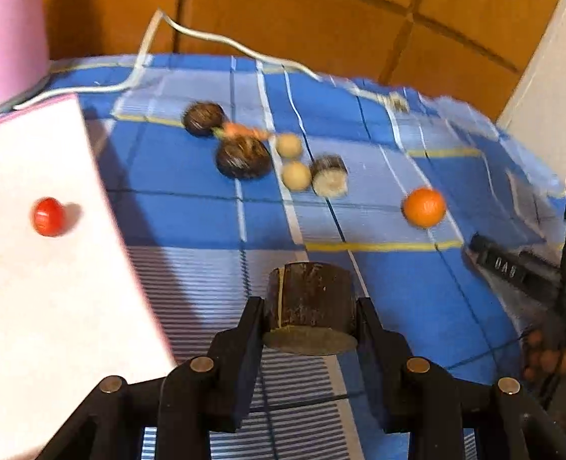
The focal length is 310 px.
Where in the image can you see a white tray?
(19,276)

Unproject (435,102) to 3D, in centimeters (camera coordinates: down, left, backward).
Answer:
(-27.2, -32.2, -56.0)

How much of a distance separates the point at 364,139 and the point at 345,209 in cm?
14.2

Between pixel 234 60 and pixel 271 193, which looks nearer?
pixel 271 193

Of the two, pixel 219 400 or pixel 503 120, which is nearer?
pixel 219 400

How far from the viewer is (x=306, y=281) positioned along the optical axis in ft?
0.35

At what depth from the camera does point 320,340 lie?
0.342 feet

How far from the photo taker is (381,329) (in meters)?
0.09

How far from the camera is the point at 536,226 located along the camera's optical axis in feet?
1.11

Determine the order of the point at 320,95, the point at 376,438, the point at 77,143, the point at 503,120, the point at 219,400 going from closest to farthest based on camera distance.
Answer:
the point at 219,400 < the point at 376,438 < the point at 77,143 < the point at 320,95 < the point at 503,120

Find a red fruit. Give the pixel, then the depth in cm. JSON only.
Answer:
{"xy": [49, 217], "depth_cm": 15.8}

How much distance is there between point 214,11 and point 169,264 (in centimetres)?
42.4

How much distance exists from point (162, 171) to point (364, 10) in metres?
0.44

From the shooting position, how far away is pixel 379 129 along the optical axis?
380mm

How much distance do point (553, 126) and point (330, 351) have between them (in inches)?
30.52

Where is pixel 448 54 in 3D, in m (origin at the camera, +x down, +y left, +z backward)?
(-0.363, -0.332, -0.492)

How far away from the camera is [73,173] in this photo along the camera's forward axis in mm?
208

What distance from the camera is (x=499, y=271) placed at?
0.658ft

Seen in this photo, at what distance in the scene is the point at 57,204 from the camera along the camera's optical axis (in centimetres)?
16.3
